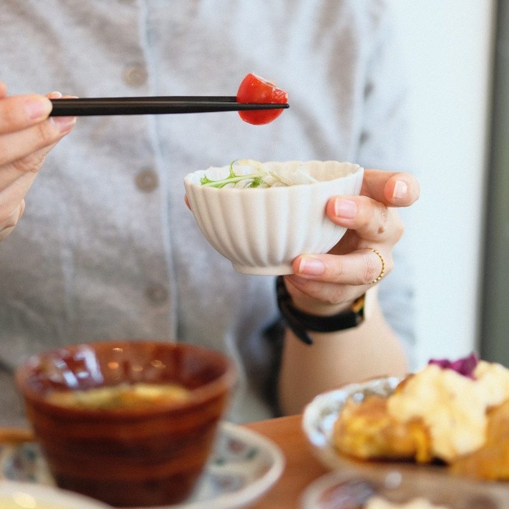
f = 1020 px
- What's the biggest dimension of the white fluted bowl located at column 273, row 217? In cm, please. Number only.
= 9.6
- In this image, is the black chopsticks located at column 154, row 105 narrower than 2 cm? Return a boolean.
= true
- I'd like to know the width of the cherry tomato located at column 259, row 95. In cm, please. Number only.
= 3.1
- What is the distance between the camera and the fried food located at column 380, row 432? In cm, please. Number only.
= 50.2
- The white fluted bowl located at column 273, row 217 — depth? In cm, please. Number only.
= 59.0
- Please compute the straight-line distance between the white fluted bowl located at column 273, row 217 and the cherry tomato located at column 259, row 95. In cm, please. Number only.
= 10.5
